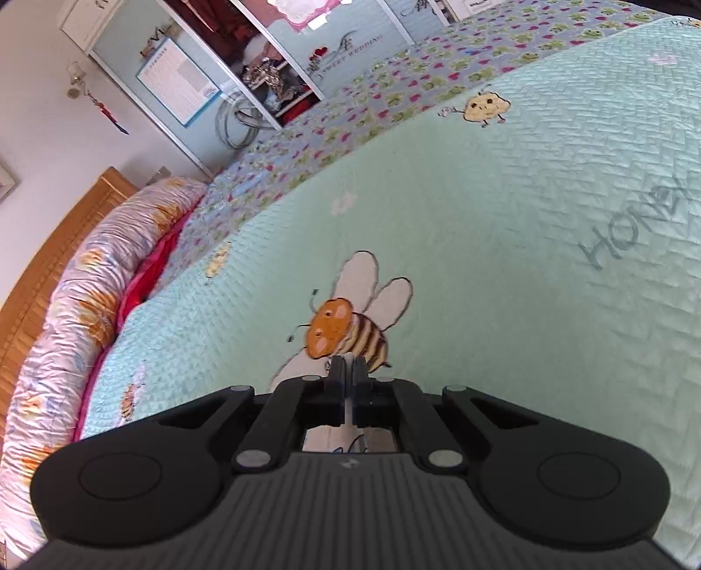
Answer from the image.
<question>distance camera the spot at pixel (x=548, y=246)
1. 37.3 centimeters 2. 21.8 centimeters</question>
<answer>2</answer>
<question>Measure the straight-line distance from the spot at pixel (x=264, y=219) to the spot at pixel (x=548, y=246).
1. 25.0 centimeters 2. 51.9 centimeters</question>
<answer>2</answer>
<question>Order the spot at pixel (x=306, y=220) and the spot at pixel (x=490, y=297) by distance to the camera: which is closest?
1. the spot at pixel (x=490, y=297) 2. the spot at pixel (x=306, y=220)</question>
<answer>1</answer>
<question>Which is more close to camera, the spot at pixel (x=504, y=202) or the spot at pixel (x=141, y=201)?
1. the spot at pixel (x=504, y=202) 2. the spot at pixel (x=141, y=201)</question>
<answer>1</answer>
<question>Estimate the distance from the camera to the spot at pixel (x=444, y=306).
1. 7.5 centimeters 2. 13.6 centimeters 3. 24.8 centimeters 4. 4.1 centimeters</question>
<answer>3</answer>
<question>Say the depth of the spot at pixel (x=264, y=219).
1. 103.5 centimeters 2. 21.5 centimeters 3. 61.3 centimeters 4. 36.3 centimeters</question>
<answer>3</answer>
